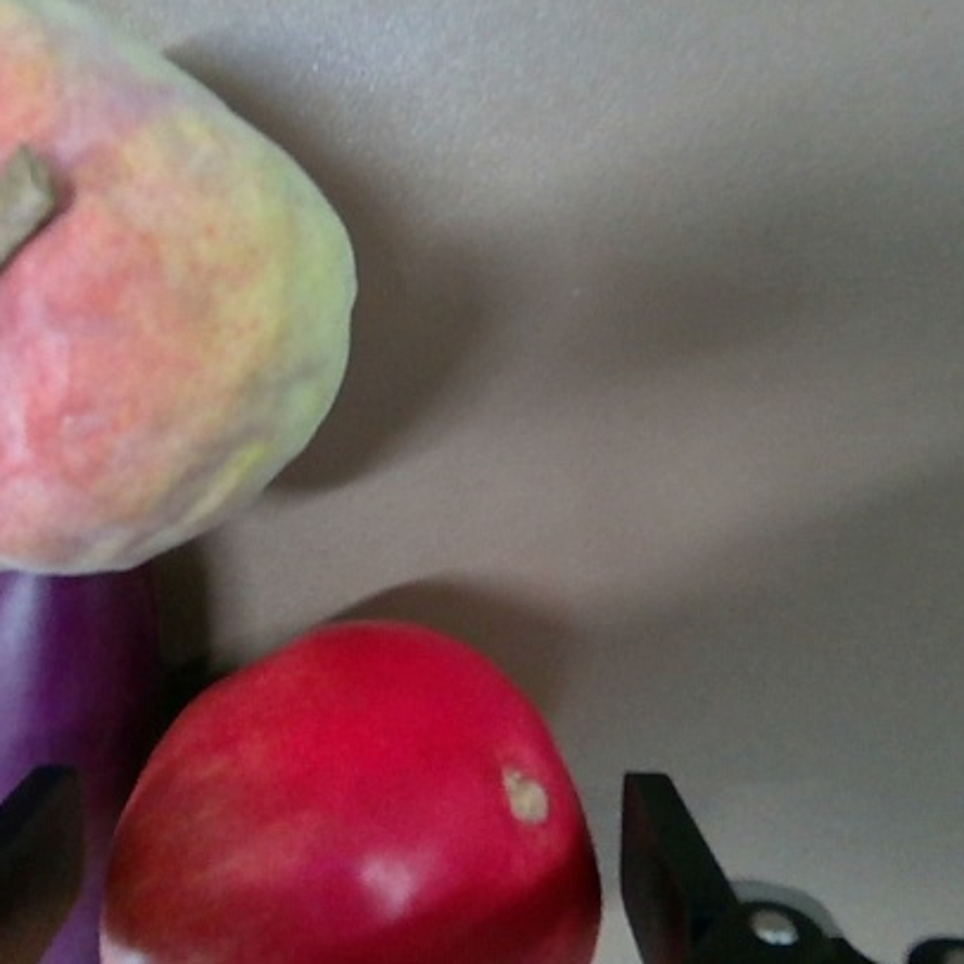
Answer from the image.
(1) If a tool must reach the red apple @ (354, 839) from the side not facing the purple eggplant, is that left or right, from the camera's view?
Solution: right
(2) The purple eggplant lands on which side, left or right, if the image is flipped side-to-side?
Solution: right
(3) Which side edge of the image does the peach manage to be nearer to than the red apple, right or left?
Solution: left
